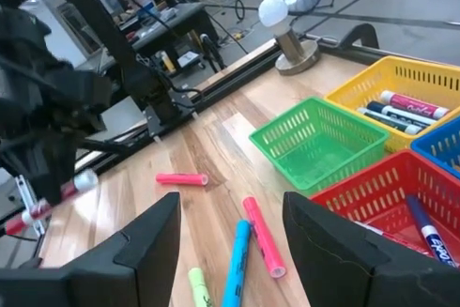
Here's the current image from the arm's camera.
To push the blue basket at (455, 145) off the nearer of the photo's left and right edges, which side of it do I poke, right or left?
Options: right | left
left
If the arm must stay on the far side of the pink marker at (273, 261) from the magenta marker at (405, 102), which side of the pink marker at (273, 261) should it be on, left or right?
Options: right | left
left
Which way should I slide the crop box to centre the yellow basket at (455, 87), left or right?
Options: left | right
right
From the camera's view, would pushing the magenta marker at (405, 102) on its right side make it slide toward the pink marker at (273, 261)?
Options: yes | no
yes
